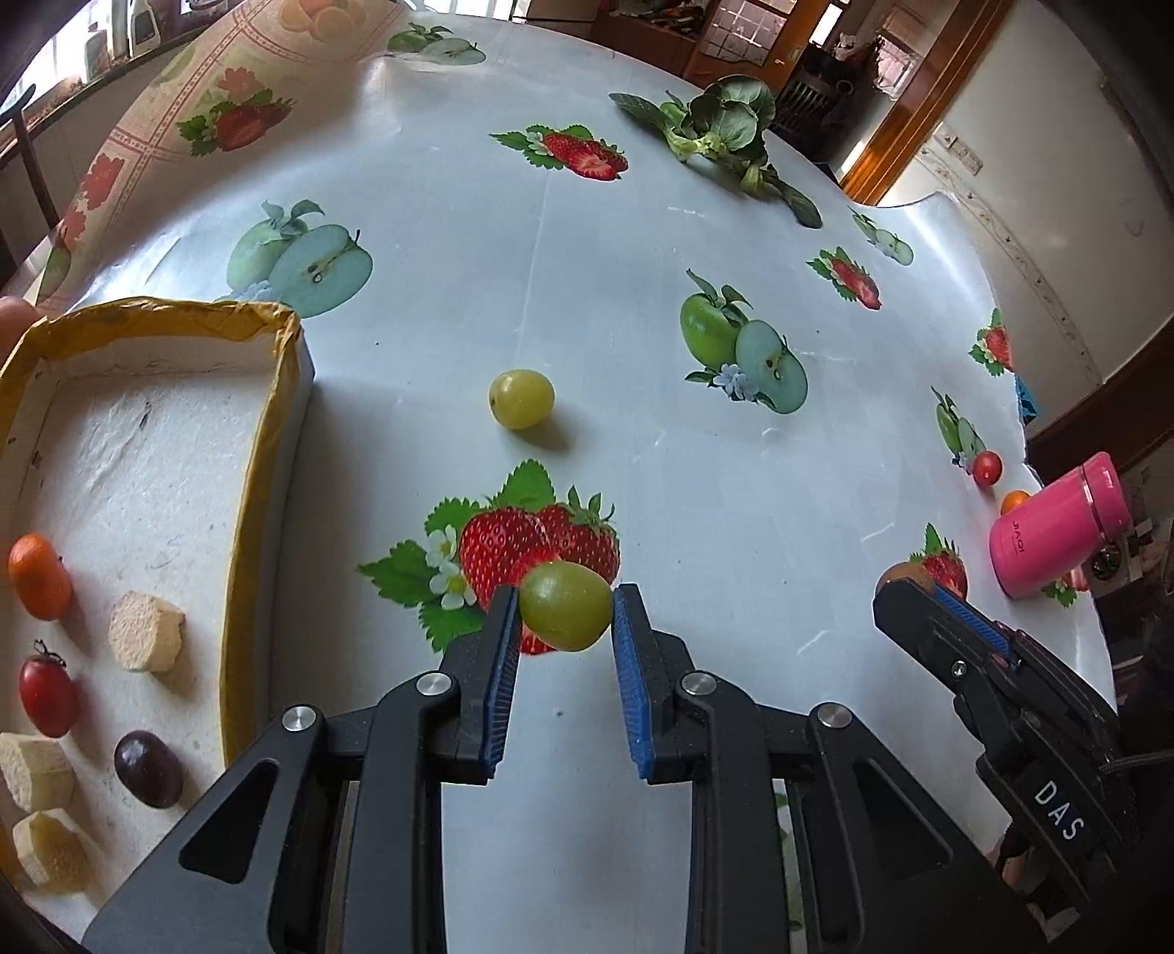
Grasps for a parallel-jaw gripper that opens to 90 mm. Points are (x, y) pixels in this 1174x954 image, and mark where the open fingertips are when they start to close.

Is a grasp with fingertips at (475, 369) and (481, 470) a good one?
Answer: No

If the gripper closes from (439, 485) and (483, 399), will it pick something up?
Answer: No

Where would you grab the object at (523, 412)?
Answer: [[467, 431], [569, 390]]

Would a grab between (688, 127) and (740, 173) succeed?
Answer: Yes

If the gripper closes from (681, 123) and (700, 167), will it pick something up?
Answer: No

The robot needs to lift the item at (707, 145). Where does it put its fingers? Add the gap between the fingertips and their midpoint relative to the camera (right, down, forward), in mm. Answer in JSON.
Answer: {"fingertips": [[700, 128], [719, 172]], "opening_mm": 62, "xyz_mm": [114, -263, 272]}

